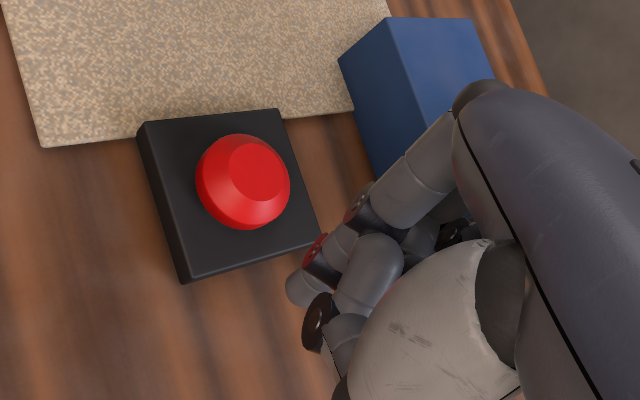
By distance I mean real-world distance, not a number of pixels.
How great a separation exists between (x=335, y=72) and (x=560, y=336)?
335mm

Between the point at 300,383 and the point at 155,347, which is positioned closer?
the point at 155,347

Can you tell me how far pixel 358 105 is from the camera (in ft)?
1.29

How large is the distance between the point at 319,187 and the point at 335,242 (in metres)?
0.19

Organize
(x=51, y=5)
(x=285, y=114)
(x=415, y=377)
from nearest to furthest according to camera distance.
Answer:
(x=415, y=377), (x=51, y=5), (x=285, y=114)

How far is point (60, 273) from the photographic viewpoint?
263 mm

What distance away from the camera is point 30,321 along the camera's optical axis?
0.820ft

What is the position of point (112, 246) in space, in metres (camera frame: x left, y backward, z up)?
(0.103, -0.280, -0.023)

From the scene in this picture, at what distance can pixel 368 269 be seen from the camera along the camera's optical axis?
15.0 centimetres

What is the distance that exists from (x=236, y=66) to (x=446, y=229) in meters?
0.21

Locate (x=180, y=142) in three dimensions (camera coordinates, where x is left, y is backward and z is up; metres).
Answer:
(0.074, -0.297, 0.030)

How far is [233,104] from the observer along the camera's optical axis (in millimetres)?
340

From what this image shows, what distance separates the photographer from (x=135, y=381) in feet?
0.87

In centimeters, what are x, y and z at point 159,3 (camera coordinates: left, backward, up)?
(9.5, -33.2, 11.6)

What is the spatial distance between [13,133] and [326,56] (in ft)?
0.68

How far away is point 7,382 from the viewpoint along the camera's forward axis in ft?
0.78

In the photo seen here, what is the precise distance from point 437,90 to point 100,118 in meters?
0.20

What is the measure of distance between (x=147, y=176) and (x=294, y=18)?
163 millimetres

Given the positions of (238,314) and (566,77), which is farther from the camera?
(566,77)

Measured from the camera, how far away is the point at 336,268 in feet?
0.57

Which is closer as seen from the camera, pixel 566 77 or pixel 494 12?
pixel 494 12

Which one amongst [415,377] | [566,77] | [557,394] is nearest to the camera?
[557,394]

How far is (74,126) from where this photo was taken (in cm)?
28.2
